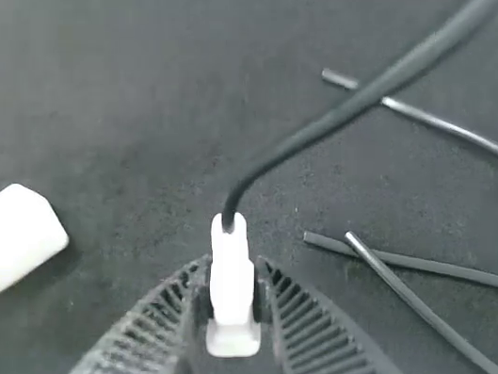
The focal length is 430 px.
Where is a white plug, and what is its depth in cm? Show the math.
Pixel: (230, 310)
Edge pixels: (210, 284), (253, 284)
Size in pixels = 253 − 210 = 43 px
Real size ≈ 1.2 cm
Distance = focal length × real size ÷ size in pixels = 430 × 1.2 ÷ 43 = 12.0 cm
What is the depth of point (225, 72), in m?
0.218
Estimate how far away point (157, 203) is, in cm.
19.7
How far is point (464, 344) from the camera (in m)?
0.162
